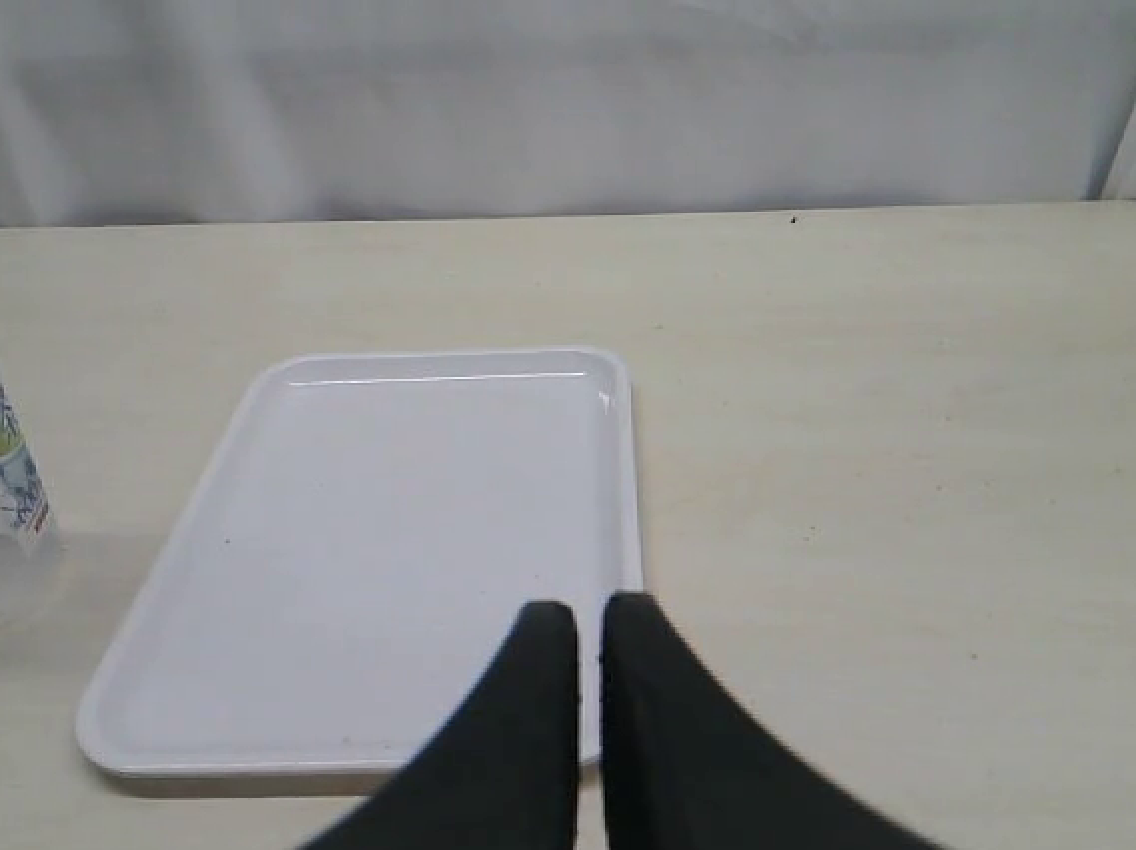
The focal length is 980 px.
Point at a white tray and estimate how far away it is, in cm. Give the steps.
Location: (384, 503)
Edges: (152, 569), (639, 556)
Apparent span = √((639 - 152)² + (569 - 556)²) = 487 px
Actual span ≈ 19.5 cm
Depth = focal length × actual span / apparent span = 980 × 19.5 / 487 = 39.2 cm
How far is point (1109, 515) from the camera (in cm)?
41.2
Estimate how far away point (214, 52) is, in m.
0.637
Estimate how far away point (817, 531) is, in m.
0.409
